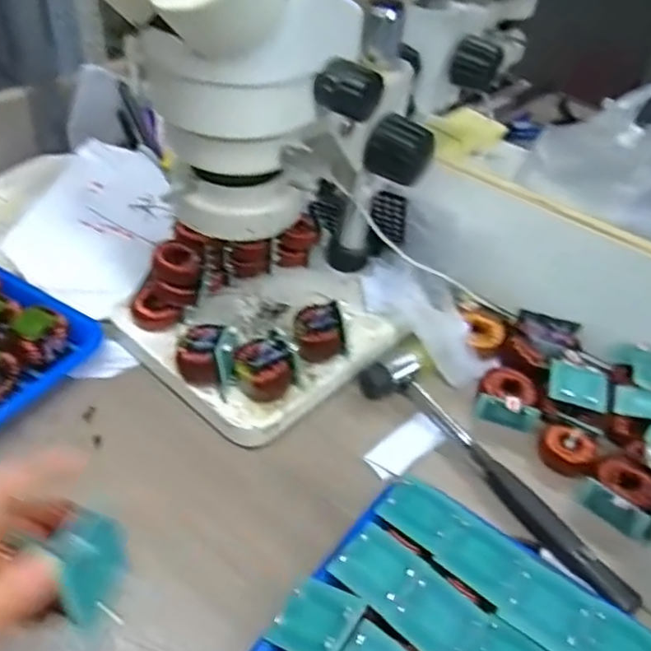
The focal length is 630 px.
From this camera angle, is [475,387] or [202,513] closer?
[202,513]

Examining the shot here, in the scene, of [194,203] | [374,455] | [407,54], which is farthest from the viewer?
[407,54]

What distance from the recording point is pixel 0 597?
23.1 centimetres

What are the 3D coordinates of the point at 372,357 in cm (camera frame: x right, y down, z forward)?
(4.4, 3.0, 58.4)

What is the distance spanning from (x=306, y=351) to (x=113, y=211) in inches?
10.27

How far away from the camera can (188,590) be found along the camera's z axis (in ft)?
1.350

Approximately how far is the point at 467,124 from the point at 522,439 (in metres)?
0.553

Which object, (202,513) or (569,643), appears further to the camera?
(202,513)

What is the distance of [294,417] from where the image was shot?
20.34 inches

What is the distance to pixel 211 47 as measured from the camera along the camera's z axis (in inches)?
13.66

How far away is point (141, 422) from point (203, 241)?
0.542 ft

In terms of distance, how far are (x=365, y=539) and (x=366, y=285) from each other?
29.6 cm

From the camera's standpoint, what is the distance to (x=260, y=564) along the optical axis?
0.426 meters

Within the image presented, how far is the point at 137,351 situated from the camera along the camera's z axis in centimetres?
57.3

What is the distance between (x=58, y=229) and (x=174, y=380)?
0.688 ft

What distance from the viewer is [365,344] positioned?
0.579 metres

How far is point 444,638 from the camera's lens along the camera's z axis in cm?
35.9

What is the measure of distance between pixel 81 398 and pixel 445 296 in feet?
1.131

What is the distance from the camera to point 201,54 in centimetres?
34.8

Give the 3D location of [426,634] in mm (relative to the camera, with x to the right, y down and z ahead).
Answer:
(58, 178, 360)

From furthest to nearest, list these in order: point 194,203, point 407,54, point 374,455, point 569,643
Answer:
point 407,54, point 374,455, point 194,203, point 569,643

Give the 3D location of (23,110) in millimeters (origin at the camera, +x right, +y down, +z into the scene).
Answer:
(-308, -219, 641)
